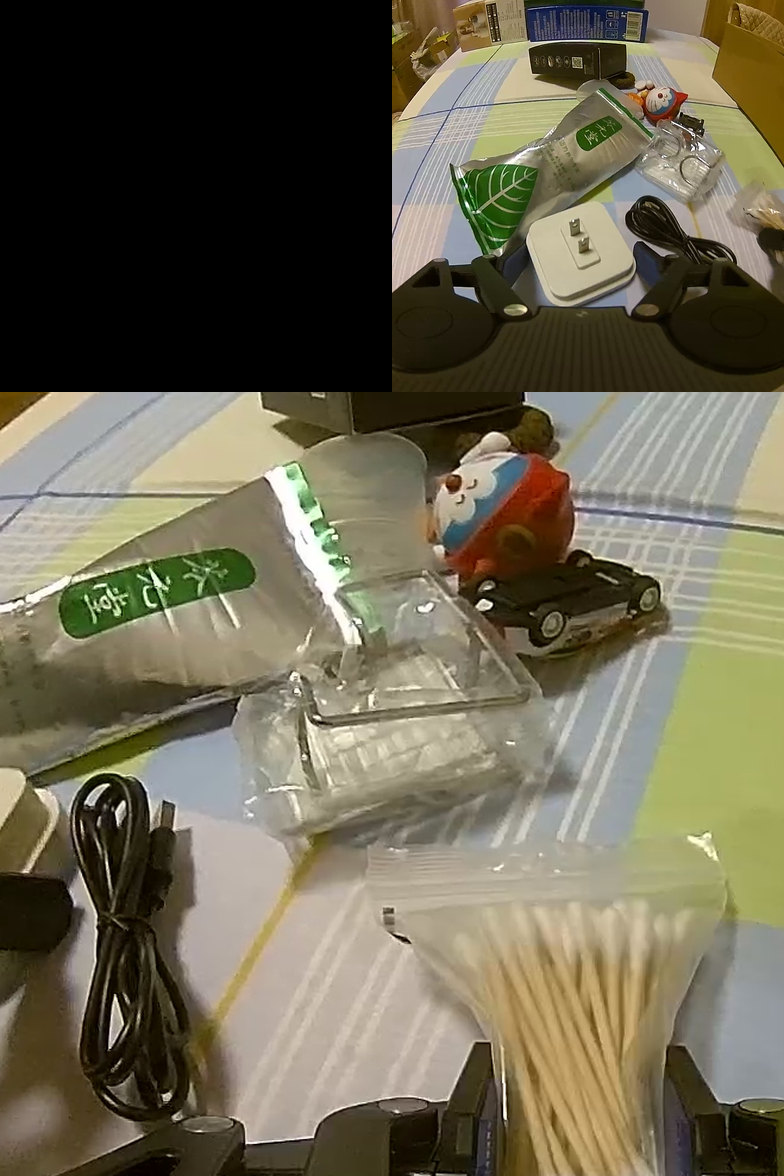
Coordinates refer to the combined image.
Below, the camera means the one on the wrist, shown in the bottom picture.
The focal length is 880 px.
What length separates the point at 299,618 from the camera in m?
0.261

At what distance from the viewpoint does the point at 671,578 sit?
0.270m

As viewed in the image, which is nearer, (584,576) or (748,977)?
(748,977)

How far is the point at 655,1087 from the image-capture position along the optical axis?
0.405 feet

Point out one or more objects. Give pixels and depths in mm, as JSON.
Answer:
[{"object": "small black toy car", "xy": [568, 603], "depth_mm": 242}]

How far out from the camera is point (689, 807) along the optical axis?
0.203 m

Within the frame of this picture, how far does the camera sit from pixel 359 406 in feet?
1.030

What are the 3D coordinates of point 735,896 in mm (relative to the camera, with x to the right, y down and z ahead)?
(75, 24, 184)

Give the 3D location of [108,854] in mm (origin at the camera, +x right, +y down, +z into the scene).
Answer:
(-68, 16, 207)

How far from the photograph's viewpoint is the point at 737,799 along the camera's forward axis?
202 mm

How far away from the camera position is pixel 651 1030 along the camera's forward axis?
0.131 m

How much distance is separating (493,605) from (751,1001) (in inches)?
4.96

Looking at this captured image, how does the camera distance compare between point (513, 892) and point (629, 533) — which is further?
point (629, 533)

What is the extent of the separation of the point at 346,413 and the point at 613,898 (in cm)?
24.0

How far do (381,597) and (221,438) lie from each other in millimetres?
219

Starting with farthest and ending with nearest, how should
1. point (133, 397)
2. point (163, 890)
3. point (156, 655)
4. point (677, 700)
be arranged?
point (133, 397)
point (156, 655)
point (677, 700)
point (163, 890)

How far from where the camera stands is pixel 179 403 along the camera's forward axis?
47.7 centimetres

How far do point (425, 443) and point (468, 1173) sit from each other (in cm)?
29.9
